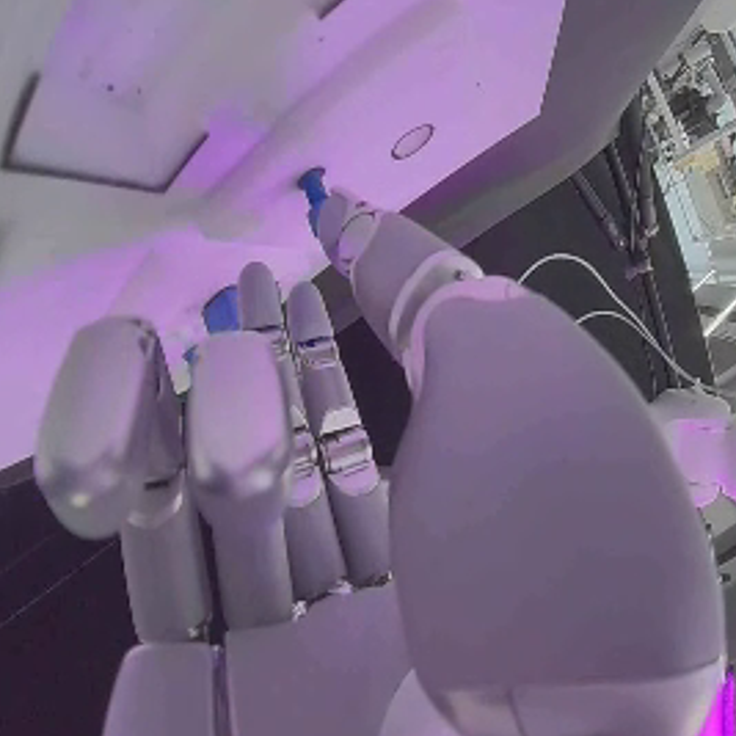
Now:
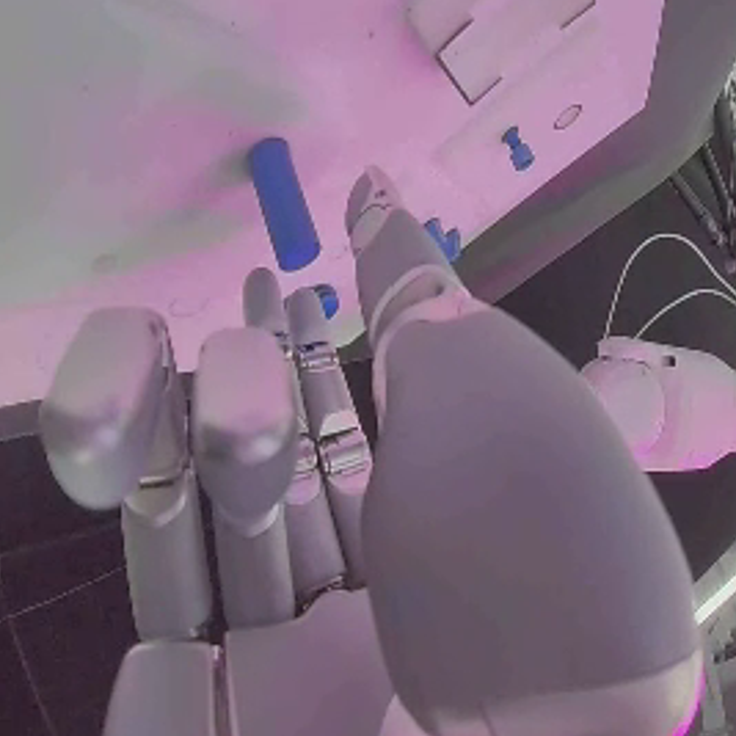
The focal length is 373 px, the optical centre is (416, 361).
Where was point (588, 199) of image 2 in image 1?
[469, 211]
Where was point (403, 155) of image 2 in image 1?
[131, 243]
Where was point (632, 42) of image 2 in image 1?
[517, 33]
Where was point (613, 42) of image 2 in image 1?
[482, 32]
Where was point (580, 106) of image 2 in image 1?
[433, 122]
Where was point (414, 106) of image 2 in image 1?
[107, 187]
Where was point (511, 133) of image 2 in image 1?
[309, 179]
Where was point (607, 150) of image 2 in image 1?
[488, 164]
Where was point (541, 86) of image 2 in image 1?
[349, 108]
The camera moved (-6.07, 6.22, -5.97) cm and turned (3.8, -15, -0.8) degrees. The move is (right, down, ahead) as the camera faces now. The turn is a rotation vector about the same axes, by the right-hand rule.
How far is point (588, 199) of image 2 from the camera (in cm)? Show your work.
Same point in image 1: (469, 211)
Lens distortion: too large to triangulate
Estimated depth ≈ 43.6 cm
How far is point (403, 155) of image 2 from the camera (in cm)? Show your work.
Same point in image 1: (131, 243)
Lens distortion: too large to triangulate
Estimated depth ≈ 18.8 cm
